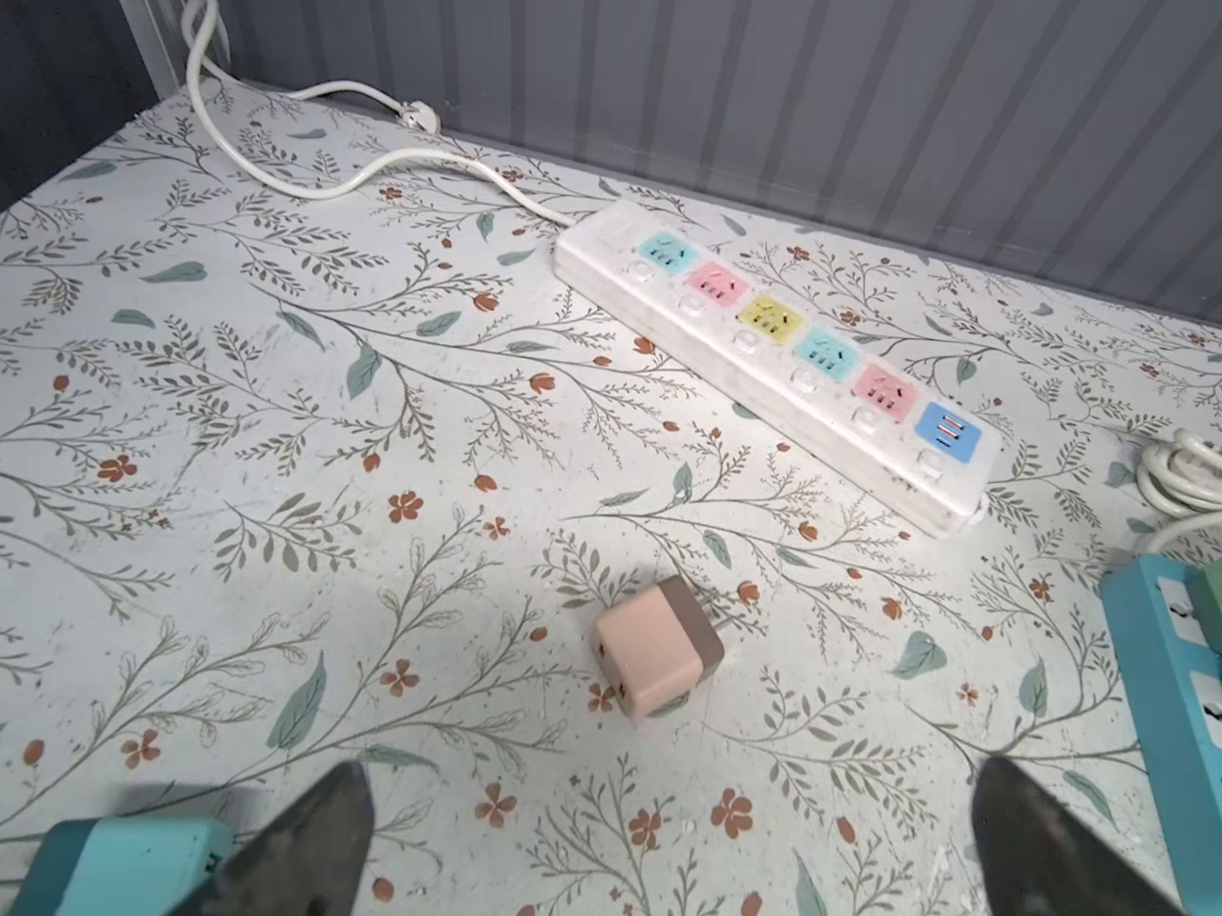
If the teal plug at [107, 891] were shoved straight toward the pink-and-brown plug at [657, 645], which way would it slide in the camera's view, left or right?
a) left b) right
b) right
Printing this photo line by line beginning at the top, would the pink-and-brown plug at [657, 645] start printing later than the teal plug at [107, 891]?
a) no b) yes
a) no
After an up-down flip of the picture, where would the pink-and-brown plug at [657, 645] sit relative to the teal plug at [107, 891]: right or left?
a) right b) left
a) right
